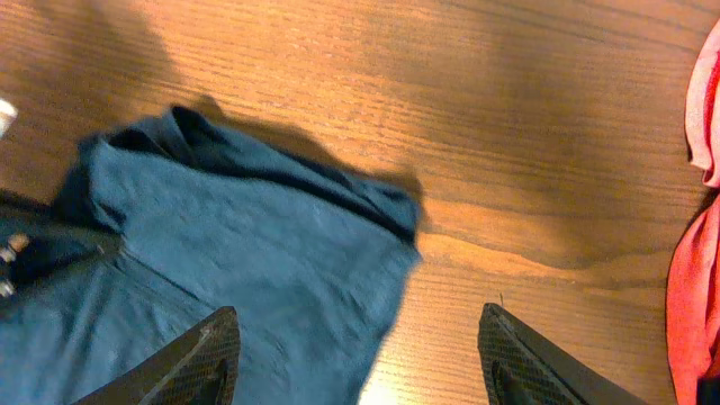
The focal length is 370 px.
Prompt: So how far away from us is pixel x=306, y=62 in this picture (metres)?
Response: 0.279 metres.

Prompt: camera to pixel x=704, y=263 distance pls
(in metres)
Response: It's about 0.252 metres away.

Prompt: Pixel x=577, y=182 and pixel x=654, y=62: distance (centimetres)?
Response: Looks like 11.4 centimetres.

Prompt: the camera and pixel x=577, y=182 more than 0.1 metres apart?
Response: yes

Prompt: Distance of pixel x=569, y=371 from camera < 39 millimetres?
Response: no

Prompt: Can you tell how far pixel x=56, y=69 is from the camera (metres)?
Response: About 0.278 metres.

